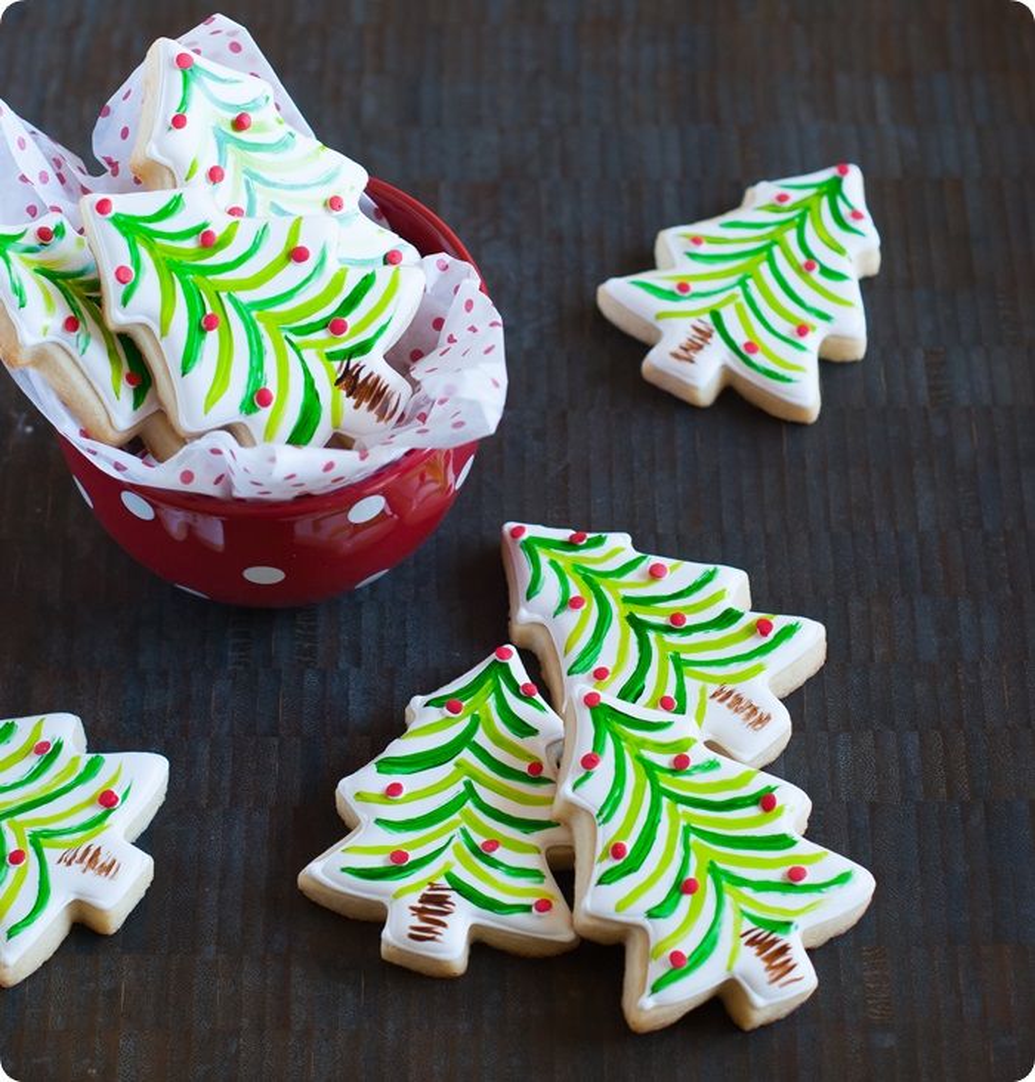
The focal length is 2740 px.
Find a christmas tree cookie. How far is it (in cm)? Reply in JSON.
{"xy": [695, 868], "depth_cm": 70.2}
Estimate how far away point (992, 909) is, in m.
0.719
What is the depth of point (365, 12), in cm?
87.2
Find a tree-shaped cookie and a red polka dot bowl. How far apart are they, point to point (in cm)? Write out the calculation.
Tree-shaped cookie: pixel (252, 318), depth ≈ 68.3 cm
Red polka dot bowl: pixel (296, 525), depth ≈ 69.5 cm
Offset in the image plane ≈ 5.3 cm
Depth offset = 69.5 − 68.3 = 1.2 cm
Straight-line distance = √(offset in the image plane² + depth offset²) = √(5.3² + 1.2²) = 5.4 cm
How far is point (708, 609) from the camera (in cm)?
75.0
